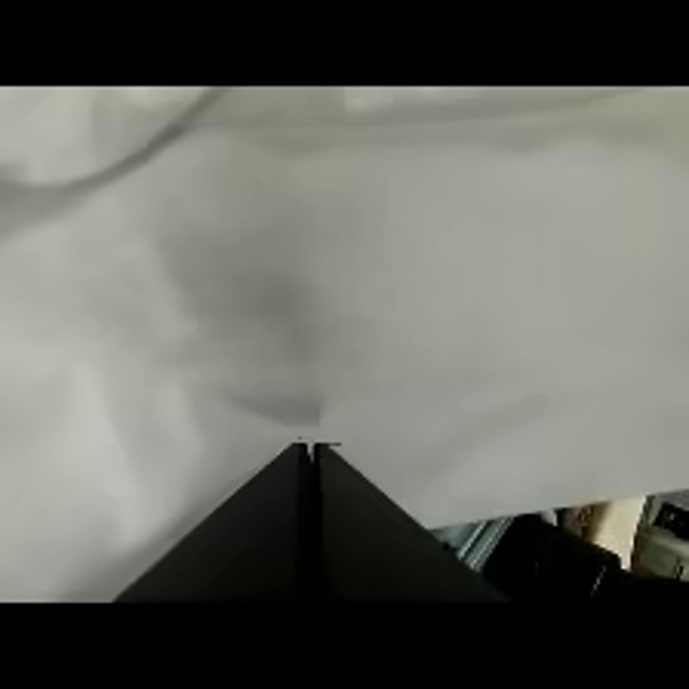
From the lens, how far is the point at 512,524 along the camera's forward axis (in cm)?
53.7
